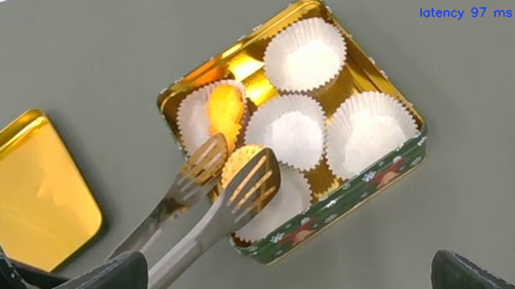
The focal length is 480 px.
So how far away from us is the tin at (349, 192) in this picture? 36.0 cm
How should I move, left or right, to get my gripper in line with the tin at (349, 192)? Right
